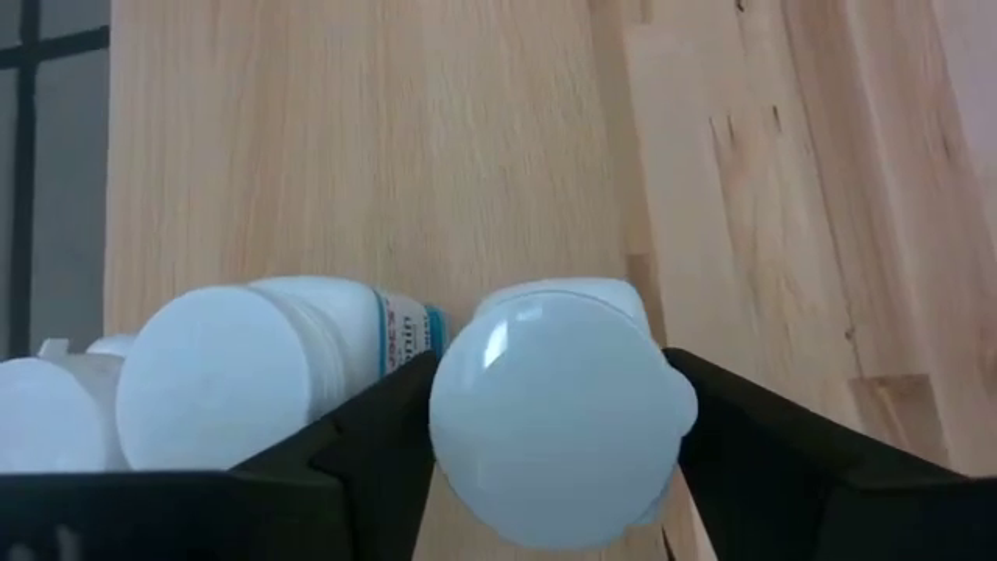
Question: Please say distance from gripper finger tip until the pale bottle @ column 549, row 413.
A: 32 mm
B: 171 mm
C: 97 mm
D: 56 mm
Answer: A

